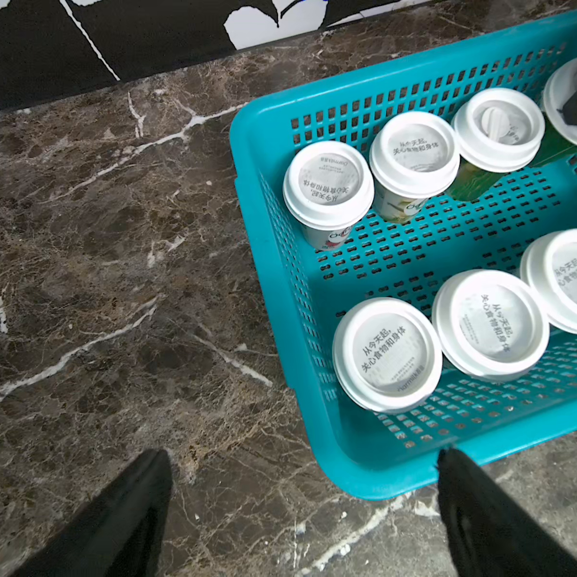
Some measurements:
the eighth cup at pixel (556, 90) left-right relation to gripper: Right
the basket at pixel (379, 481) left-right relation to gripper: Right
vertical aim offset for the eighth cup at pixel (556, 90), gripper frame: 9.8 centimetres up
